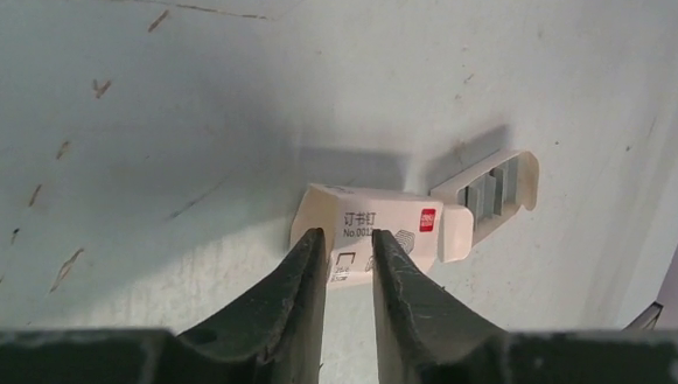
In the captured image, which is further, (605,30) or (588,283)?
(588,283)

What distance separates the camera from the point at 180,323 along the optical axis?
0.146 meters

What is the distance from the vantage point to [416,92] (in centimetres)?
18.1

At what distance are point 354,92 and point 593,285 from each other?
1.251 feet

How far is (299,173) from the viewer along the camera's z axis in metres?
0.157

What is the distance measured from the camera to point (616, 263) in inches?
18.75

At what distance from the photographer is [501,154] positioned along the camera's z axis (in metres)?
0.228

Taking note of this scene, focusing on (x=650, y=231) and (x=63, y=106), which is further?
(x=650, y=231)

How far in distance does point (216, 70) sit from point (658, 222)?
573 mm

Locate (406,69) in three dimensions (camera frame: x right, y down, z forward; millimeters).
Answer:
(24, -43, 173)

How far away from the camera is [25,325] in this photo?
11.6 cm

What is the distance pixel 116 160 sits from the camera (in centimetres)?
11.7

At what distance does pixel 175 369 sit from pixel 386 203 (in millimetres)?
129

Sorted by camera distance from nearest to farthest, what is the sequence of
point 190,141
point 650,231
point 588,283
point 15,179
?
point 15,179
point 190,141
point 588,283
point 650,231

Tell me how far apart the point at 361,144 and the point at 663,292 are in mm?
771

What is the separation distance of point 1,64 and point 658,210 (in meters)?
0.591

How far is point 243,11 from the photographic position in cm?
12.4

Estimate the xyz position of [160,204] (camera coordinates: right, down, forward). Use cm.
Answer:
(-4.5, 0.3, 12.8)

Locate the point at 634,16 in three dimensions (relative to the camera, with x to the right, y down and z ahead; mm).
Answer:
(180, -107, 296)

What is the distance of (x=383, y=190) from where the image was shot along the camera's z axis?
0.589ft

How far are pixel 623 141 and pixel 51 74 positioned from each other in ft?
1.235

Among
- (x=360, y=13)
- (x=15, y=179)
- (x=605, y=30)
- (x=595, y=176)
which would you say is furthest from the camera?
(x=595, y=176)

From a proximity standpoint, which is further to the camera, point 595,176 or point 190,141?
point 595,176
